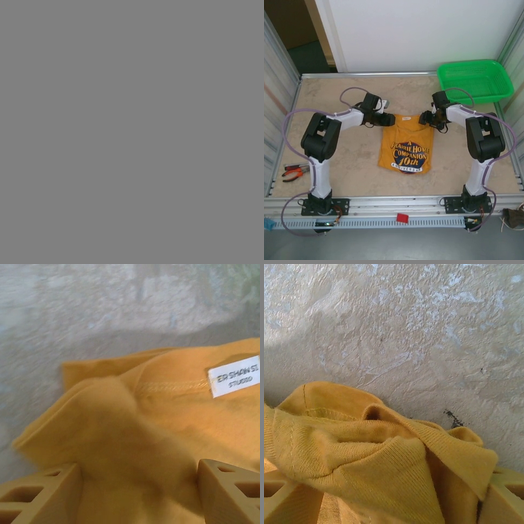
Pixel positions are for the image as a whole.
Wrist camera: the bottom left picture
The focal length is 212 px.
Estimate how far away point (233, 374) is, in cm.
12.7
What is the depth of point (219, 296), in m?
0.159
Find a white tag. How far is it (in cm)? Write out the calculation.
Pixel: (235, 376)
Edges: (236, 361), (244, 387)
Apparent span = √((244 - 236)² + (387 - 361)²) = 27 px
Actual span ≈ 1.7 cm
Depth = focal length · actual span / apparent span = 212 · 1.7 / 27 = 13.3 cm
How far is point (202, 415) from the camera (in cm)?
12.0
